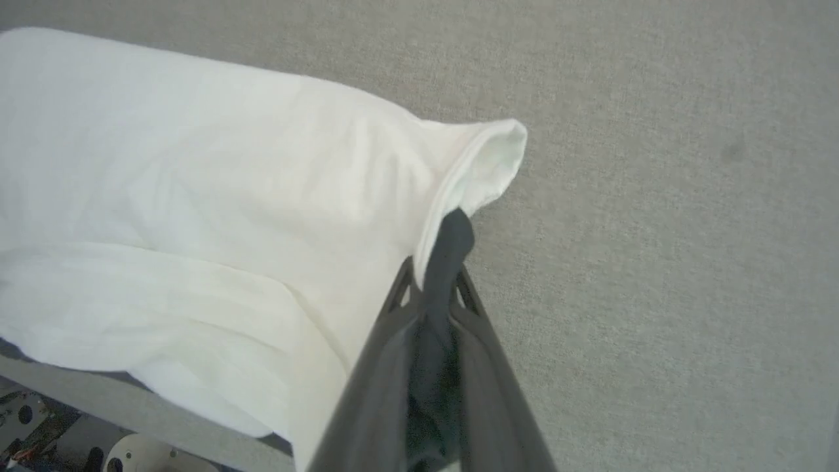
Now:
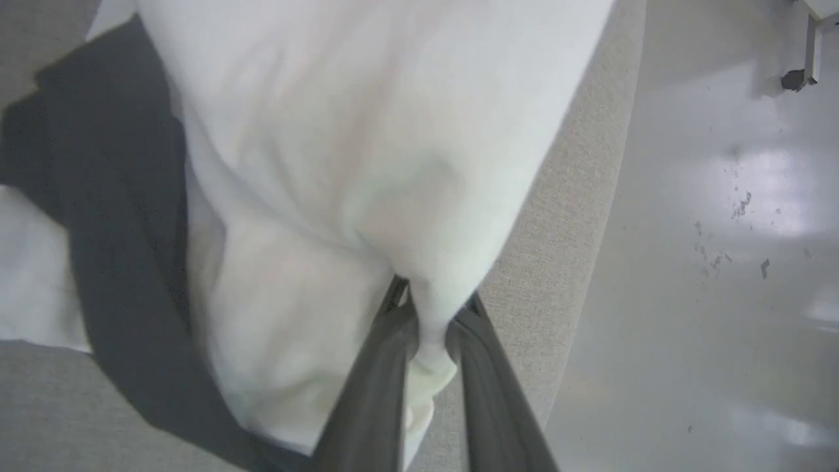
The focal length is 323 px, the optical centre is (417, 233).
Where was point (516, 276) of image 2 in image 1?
[763, 284]
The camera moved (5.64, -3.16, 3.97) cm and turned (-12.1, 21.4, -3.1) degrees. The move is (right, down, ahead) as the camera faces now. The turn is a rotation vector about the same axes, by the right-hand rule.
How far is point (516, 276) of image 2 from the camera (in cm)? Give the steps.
In image 1: (763, 284)
Lens distortion: too large to triangulate
Depth ≈ 19.0 cm
